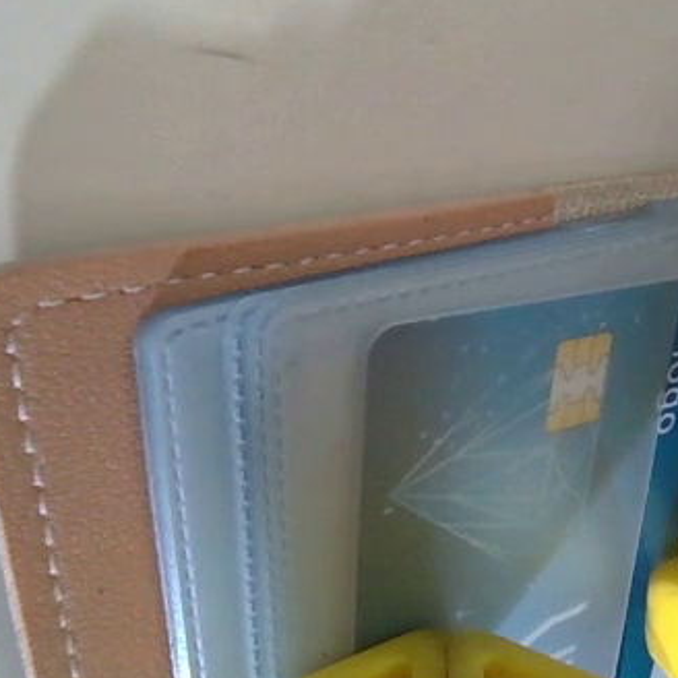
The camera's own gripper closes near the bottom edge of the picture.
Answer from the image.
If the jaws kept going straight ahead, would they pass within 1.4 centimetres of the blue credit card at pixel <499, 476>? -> Nope.
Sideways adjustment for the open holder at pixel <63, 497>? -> For the open holder at pixel <63, 497>: 3.1 centimetres to the left.
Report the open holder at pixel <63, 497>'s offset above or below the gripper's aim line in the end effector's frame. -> Looks like 3.5 centimetres up.
